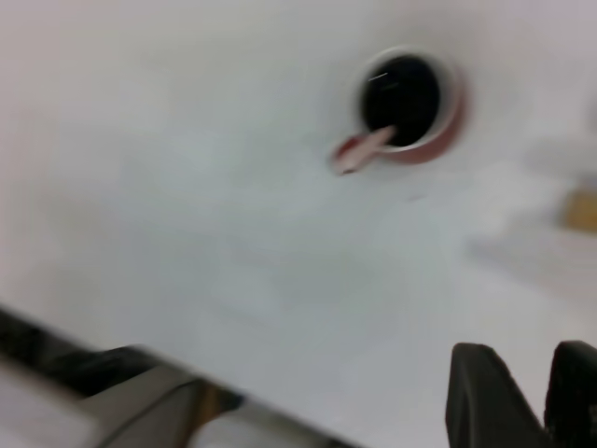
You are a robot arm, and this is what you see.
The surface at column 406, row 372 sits 55 centimeters from the camera.
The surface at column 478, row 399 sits 10 centimeters from the camera.
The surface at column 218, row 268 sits 61 centimeters from the camera.
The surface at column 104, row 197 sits 66 centimeters from the camera.
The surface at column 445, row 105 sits 45 centimeters from the camera.
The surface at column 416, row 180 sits 54 centimeters from the camera.
